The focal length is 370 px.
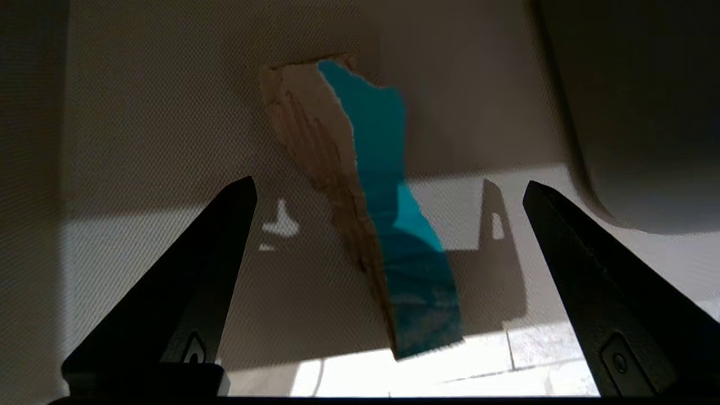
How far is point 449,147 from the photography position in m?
0.153

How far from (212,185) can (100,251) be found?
4.9 cm

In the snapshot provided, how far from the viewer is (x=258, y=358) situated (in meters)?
0.139

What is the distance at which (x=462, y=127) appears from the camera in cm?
15.3

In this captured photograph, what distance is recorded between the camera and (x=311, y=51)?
15.1 cm

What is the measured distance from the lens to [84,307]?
144mm

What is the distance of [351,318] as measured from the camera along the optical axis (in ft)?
0.470

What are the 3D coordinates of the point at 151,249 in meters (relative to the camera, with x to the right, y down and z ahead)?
(-0.081, 0.017, 0.144)

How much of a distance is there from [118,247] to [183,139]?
49 mm

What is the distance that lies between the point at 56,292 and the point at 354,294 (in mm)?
112

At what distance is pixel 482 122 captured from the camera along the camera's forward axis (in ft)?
0.503

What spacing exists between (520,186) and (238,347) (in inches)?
5.04

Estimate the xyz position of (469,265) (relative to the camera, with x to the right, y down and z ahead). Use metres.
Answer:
(0.044, 0.024, 0.146)

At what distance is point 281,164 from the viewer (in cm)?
14.8

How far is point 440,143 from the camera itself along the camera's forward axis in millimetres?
153

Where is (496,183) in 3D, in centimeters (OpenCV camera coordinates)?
(5.7, -0.9, 15.2)

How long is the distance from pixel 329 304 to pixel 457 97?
0.326ft

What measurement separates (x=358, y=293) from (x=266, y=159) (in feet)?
0.210
